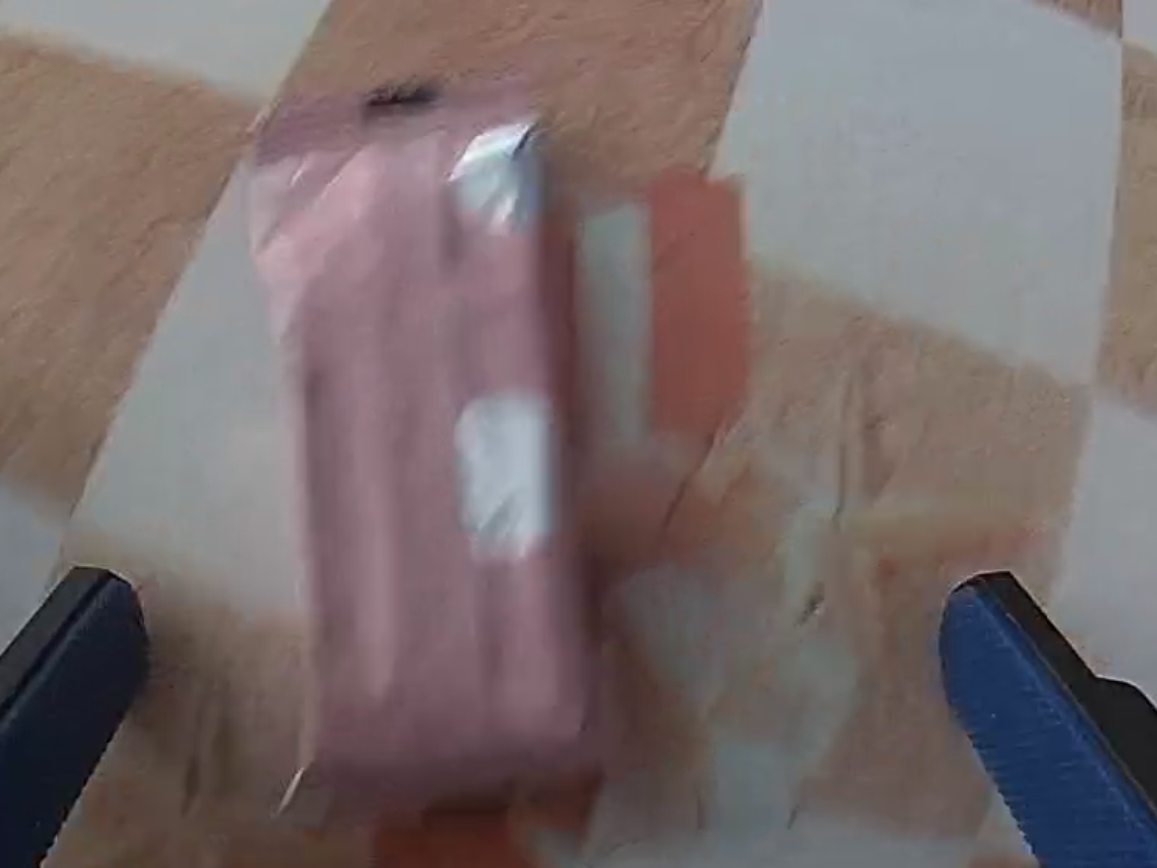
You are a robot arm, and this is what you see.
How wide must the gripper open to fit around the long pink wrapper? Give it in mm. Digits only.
31

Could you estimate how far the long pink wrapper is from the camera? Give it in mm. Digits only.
106

